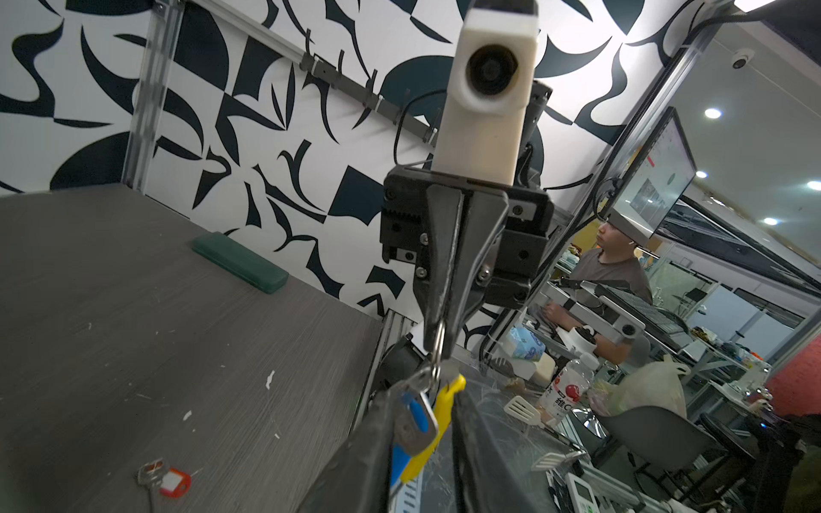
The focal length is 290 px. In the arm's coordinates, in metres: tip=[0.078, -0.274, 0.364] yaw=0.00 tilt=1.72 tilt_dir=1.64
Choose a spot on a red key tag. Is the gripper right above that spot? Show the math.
Red key tag: pixel (175, 485)
Spot straight below the gripper: (418, 411)
Gap right in the picture ~ -0.123 m
Gap up in the picture ~ 0.156 m, after correcting for the viewing angle (in raw pixels, the point is below the landing spot)
Picture right, in the arm's axes = (cos(yaw), sin(yaw)) = (cos(0.00), sin(0.00)) = (1.000, 0.000)
Picture up, in the arm's axes = (-sin(yaw), cos(yaw)) = (0.000, 1.000)
Move = gap right * picture right + gap up * picture up = -0.123 * (1.000, 0.000) + 0.156 * (0.000, 1.000) = (-0.123, 0.156) m
Target = tip + move = (0.078, -0.274) + (-0.123, 0.156) = (-0.045, -0.118) m
Distance to move = sqrt((-0.123)**2 + 0.156**2) = 0.199 m
Lined up (within 0.02 m)? 0.199 >= 0.02, so no
